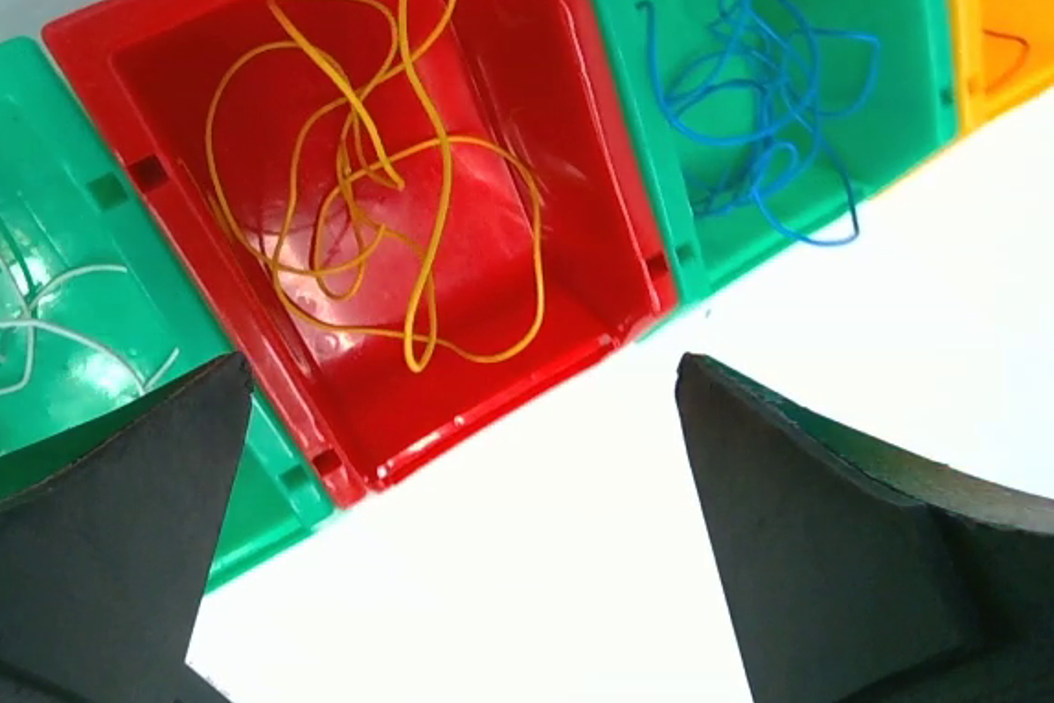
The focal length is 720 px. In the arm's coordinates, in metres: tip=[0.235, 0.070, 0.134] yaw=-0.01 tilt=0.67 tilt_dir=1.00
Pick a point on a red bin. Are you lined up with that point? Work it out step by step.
Red bin: at (515, 76)
Spot straight below the gripper: (331, 229)
Offset right in the image ≈ 0.051 m
Offset up in the image ≈ 0.054 m
Image right, in the arm's axes = (cos(yaw), sin(yaw)) = (cos(-0.01), sin(-0.01)) = (1.000, -0.010)
Image up, in the arm's axes = (-sin(yaw), cos(yaw)) = (0.010, 1.000)
Move = offset right * image right + offset up * image up = 0.051 * (1.000, -0.010) + 0.054 * (0.010, 1.000) = (0.052, 0.053) m
Target = tip + move = (0.235, 0.070) + (0.052, 0.053) = (0.287, 0.123) m
Distance to move = sqrt(0.052^2 + 0.053^2) = 0.074 m
Lined up (within 0.02 m)? 0.074 >= 0.02, so no
